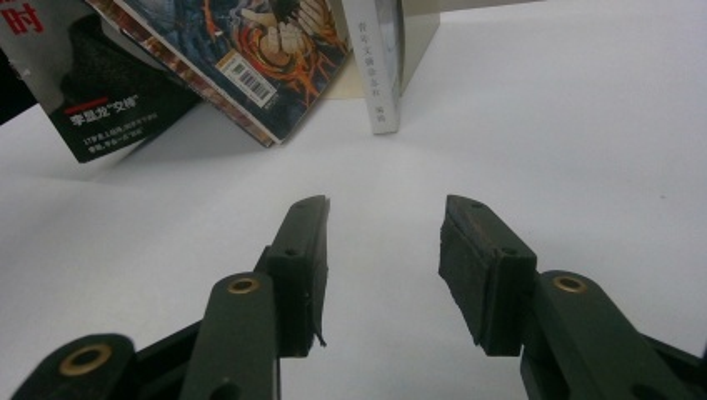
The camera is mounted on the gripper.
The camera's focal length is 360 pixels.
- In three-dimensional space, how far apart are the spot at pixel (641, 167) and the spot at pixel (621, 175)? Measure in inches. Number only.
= 0.4
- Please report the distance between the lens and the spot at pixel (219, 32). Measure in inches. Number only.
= 9.2
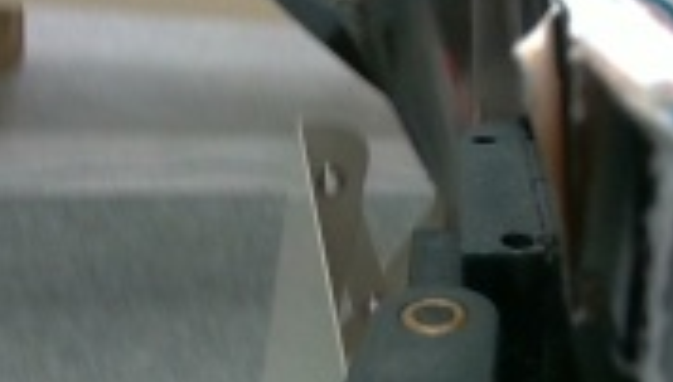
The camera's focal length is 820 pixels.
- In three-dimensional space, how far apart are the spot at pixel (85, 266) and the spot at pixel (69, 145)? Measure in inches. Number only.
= 14.5
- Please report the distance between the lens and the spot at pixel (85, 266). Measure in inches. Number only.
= 56.3
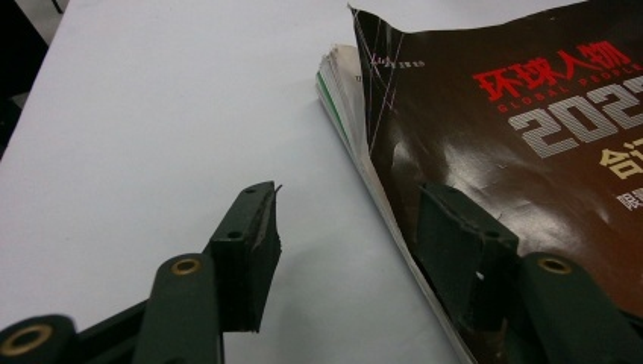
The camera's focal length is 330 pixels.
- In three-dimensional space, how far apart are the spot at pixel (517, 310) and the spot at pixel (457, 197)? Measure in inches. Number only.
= 1.2
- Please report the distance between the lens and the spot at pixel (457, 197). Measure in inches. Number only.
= 3.3
